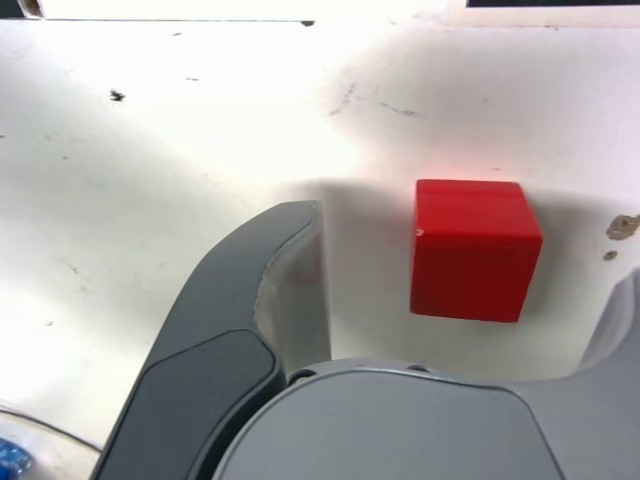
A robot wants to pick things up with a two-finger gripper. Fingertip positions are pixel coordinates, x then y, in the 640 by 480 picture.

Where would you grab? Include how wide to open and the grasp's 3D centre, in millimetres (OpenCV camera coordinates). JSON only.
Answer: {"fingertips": [[383, 229], [545, 239]], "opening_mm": 63, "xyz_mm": [59, -3, 158]}

